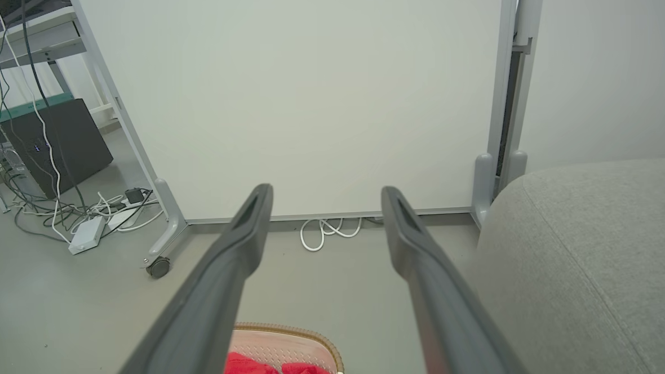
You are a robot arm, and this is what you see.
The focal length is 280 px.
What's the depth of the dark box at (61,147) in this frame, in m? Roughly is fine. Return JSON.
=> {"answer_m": 1.56}
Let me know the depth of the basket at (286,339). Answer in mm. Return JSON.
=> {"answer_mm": 459}
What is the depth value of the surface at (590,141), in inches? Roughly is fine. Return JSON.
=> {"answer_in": 25}
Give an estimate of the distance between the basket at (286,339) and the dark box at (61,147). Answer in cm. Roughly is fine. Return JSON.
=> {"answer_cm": 196}
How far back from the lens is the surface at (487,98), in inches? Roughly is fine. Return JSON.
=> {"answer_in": 25}
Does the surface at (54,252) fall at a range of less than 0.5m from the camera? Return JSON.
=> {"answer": false}
